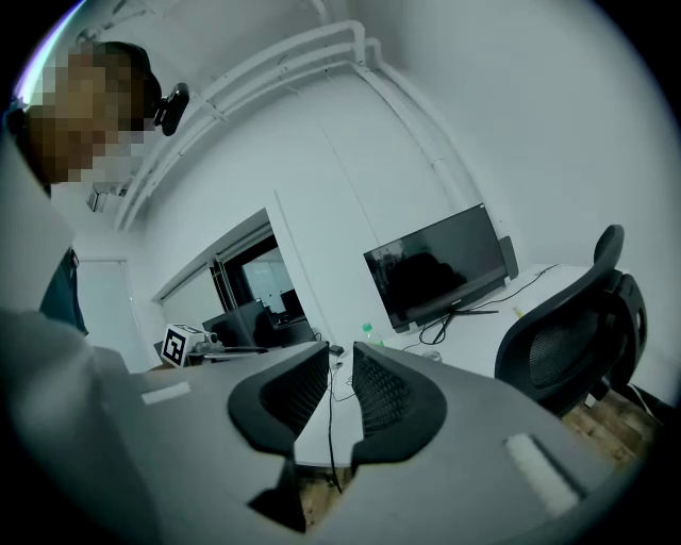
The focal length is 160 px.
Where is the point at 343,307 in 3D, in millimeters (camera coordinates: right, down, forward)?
(15, 229, 925)

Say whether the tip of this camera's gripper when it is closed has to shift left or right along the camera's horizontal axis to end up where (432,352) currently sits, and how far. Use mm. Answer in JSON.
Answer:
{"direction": "right", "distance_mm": 249}

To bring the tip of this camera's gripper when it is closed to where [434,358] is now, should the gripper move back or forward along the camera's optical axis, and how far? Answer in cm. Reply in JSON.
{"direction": "forward", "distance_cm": 23.0}

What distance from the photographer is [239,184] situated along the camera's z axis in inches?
40.55

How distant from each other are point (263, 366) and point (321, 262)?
87.6cm

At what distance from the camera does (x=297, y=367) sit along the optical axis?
80mm

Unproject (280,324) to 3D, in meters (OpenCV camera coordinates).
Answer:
(-0.498, 0.464, 1.246)

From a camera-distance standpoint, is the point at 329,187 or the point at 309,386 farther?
the point at 329,187

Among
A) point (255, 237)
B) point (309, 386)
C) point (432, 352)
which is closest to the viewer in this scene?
point (309, 386)

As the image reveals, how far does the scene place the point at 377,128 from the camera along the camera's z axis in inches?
34.15

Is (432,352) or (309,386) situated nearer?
(309,386)

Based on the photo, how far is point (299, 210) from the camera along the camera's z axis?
95.7 centimetres

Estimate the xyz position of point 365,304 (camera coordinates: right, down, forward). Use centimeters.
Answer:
(14.2, 21.2, 90.3)

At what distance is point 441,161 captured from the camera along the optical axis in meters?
0.740

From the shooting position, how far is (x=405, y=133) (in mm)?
839

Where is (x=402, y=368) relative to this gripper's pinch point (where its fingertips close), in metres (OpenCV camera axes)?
(0.038, -0.003, -0.037)

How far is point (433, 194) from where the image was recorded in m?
0.831

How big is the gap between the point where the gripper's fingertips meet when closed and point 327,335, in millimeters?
912

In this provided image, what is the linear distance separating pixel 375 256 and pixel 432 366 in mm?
626

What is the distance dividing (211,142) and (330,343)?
2.147 metres

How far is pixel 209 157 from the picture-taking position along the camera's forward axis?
1104mm

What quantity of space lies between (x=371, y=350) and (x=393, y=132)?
4.124ft

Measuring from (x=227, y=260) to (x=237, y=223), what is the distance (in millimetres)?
439

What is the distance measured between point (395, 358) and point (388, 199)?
3.091ft

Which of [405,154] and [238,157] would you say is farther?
[238,157]

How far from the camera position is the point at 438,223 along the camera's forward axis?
614 mm

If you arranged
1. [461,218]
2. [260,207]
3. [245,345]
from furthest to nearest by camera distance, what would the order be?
[260,207] → [245,345] → [461,218]
